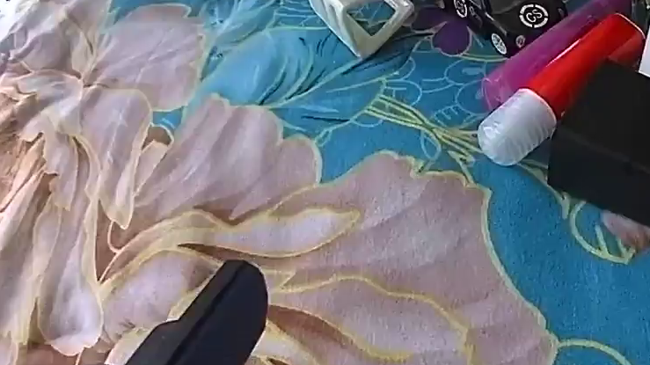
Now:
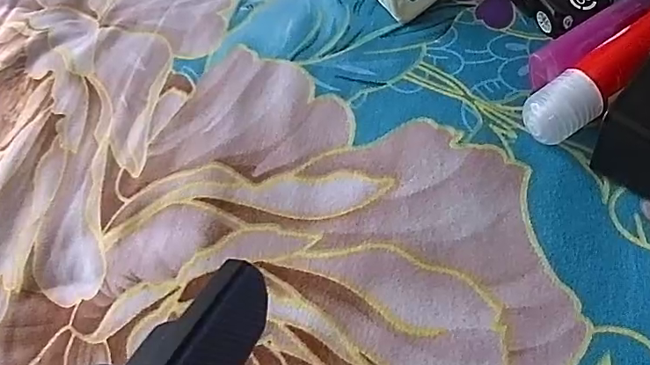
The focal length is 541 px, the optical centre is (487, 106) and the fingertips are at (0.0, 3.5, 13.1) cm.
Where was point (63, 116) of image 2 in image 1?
[56, 175]
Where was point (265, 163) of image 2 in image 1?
[240, 206]
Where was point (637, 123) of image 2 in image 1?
[583, 137]
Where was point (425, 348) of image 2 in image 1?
out of view
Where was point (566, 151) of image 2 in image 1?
[525, 170]
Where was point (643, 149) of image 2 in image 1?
[595, 162]
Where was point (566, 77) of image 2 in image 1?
[517, 98]
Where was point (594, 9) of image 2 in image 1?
[545, 26]
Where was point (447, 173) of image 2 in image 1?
[408, 202]
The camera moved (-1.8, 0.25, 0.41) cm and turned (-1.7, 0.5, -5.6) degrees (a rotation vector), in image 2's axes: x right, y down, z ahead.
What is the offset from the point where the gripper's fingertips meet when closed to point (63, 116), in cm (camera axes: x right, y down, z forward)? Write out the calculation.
Same point in image 1: (56, 175)
Lens distortion: too large to triangulate
Depth ≈ 20.4 cm
Right of the camera ≈ -20.6 cm
Down from the camera ≈ 0.5 cm
Offset = (right, down, depth) - fingertips = (-20.6, 0.5, 20.4) - (0.0, 3.5, 13.1) = (-20.6, -3.0, 7.3) cm
Between the fingers? no
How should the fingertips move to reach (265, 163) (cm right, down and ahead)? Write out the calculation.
Same point in image 1: (240, 206)
Lens distortion: too large to triangulate
Depth ≈ 18.6 cm
Right of the camera ≈ -8.2 cm
Down from the camera ≈ 2.1 cm
Offset = (right, down, depth) - fingertips = (-8.2, 2.1, 18.6) - (0.0, 3.5, 13.1) = (-8.2, -1.4, 5.5) cm
Between the fingers? no
